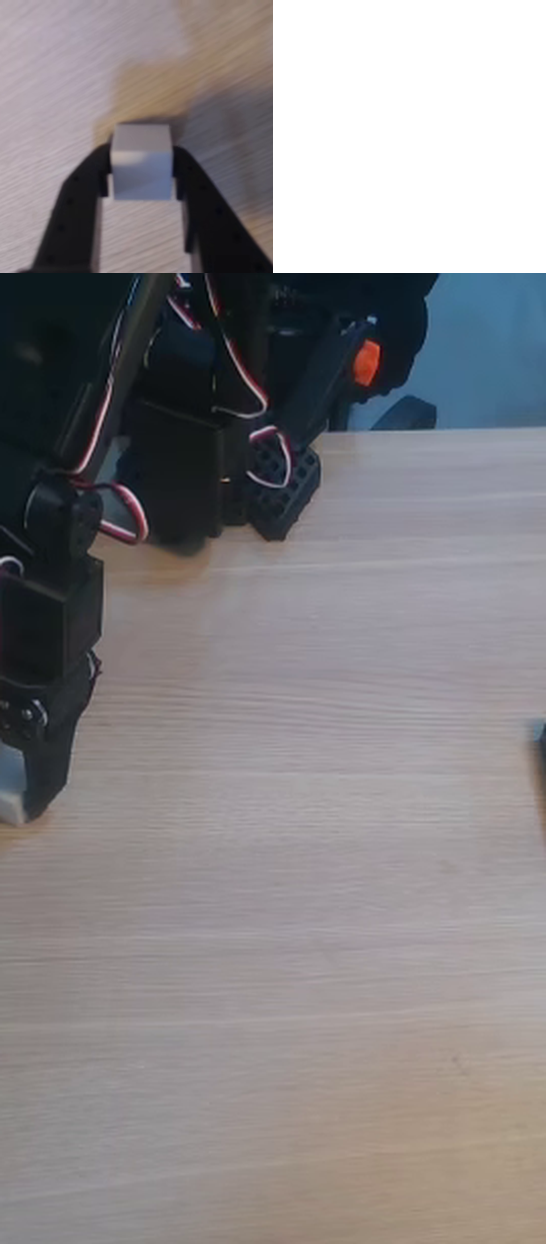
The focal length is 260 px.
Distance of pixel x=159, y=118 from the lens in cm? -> 13.4 centimetres
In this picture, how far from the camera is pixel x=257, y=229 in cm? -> 14.8 centimetres
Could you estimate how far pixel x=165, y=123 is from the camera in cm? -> 13.5 centimetres
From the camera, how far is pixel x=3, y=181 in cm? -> 14.7 centimetres
